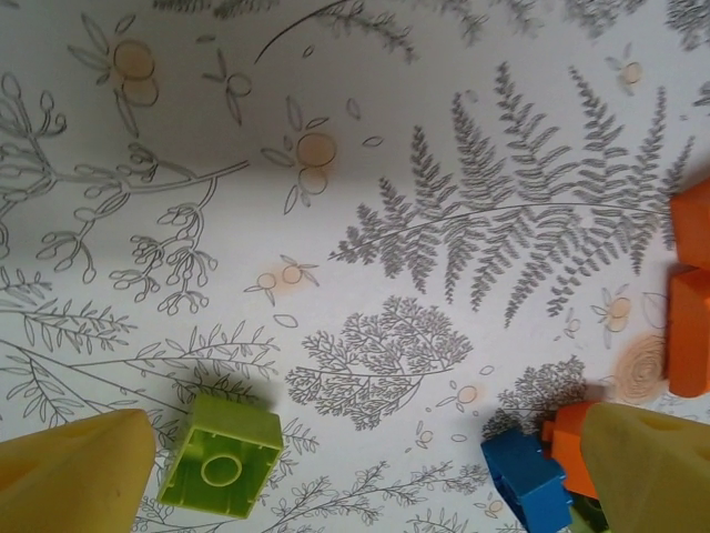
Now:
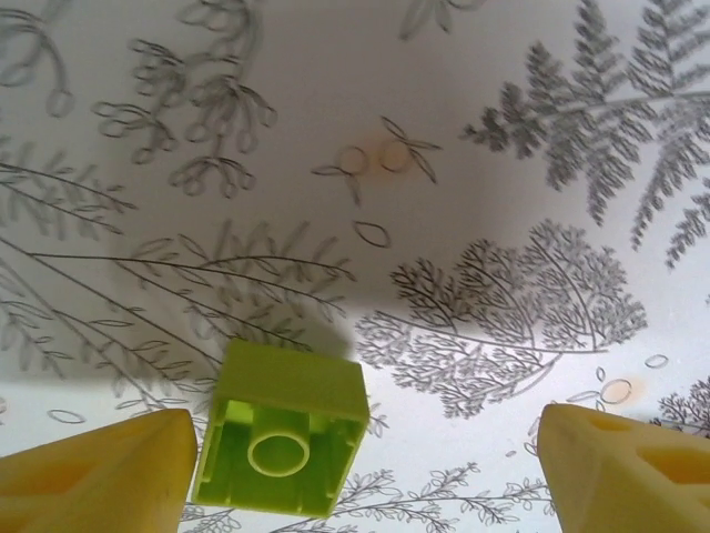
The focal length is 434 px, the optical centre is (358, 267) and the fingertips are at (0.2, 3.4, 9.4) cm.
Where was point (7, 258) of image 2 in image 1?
[53, 371]
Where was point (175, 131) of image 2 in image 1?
[159, 280]
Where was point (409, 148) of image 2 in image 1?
[299, 269]
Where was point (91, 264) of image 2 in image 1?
[109, 366]
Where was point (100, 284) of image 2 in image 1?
[115, 378]
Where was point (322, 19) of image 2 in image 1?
[237, 211]
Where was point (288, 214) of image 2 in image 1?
[233, 317]
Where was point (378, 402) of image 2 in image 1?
[309, 428]
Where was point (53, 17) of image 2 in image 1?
[86, 232]
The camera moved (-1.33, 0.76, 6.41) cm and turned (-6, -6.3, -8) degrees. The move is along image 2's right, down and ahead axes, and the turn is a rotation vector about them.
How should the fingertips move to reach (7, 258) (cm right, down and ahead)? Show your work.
In image 1: (53, 371)
Lens distortion: small
With the camera's turn undone = (53, 371) rotated by (6, 6.3, 8) degrees = (116, 282)
Parallax in x = 116 − 7 = 109 px
Pixels from centre = 116 − 358 = -242 px
Depth = (focal length × move right − pixels from centre × move ahead) / parallax = (434 × (-1.33) − (-242) × 6.41) / 109 = (-577.22 − (-1551.22)) / 109 = 974 / 109 = 8.9 cm
Right of the camera = (x − centre x) × depth / focal length = (7 − 358) × 8.9 / 434 = -7.2 cm
Down from the camera = (y − centre y) × depth / focal length = (258 − 267) × 8.9 / 434 = -0.2 cm
From the fingertips = (right, down, depth) − fingertips = (-7.2, -0.2, 8.9) − (0.2, 3.4, 9.4) = (-7.4, -3.6, -0.5) cm
If I closed now, would that point be between the fingertips? no
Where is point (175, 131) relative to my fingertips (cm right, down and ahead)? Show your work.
In image 1: (159, 280)
Lens distortion: small
With the camera's turn undone = (159, 280) rotated by (6, 6.3, 8) degrees = (216, 211)
Parallax in y = 211 − 131 = 80 px
Pixels from centre = 211 − 267 = -56 px
Depth = (focal length × move down − pixels from centre × move ahead) / parallax = (434 × 0.76 − (-56) × 6.41) / 80 = (329.84 − (-358.96)) / 80 = 688.8 / 80 = 8.6 cm
Right of the camera = (x − centre x) × depth / focal length = (175 − 358) × 8.6 / 434 = -3.6 cm
Down from the camera = (y − centre y) × depth / focal length = (131 − 267) × 8.6 / 434 = -2.7 cm
From the fingertips = (right, down, depth) − fingertips = (-3.6, -2.7, 8.6) − (0.2, 3.4, 9.4) = (-3.8, -6.1, -0.8) cm
If I closed now, would that point be between the fingertips? no
